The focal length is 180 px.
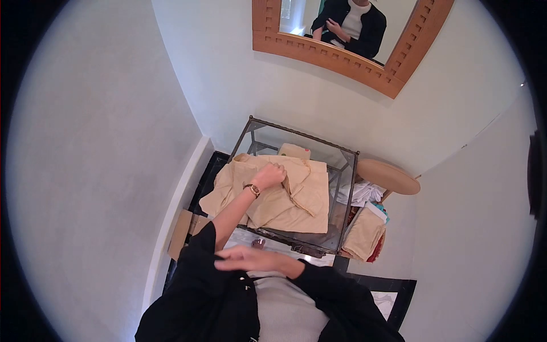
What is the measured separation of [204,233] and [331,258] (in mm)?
1391

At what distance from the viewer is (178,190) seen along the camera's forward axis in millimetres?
1162

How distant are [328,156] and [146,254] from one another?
1.45 metres

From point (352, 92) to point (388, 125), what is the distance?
0.24 meters

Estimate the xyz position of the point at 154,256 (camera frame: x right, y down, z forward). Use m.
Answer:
(-0.880, 0.610, 0.975)

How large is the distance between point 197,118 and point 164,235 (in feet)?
2.94

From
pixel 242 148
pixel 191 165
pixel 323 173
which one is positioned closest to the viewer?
pixel 323 173

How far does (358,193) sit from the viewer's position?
2.940 feet

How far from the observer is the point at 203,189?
4.965 ft

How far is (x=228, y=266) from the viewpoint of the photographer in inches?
10.41

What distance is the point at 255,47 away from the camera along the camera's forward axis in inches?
20.23

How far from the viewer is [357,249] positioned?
78.0cm

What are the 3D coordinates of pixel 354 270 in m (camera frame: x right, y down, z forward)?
(0.765, 0.901, 1.339)

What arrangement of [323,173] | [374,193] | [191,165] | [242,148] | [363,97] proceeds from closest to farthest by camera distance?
[363,97], [323,173], [374,193], [191,165], [242,148]

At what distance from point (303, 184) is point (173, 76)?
0.89 meters

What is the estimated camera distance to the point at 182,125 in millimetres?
1005

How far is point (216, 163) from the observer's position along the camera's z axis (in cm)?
166.3

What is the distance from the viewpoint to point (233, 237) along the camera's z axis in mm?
1390

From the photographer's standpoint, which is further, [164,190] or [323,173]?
[164,190]

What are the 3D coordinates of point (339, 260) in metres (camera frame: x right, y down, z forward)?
(0.593, 0.776, 1.358)

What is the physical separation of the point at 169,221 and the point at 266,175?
989 millimetres

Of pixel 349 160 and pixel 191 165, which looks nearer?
pixel 349 160
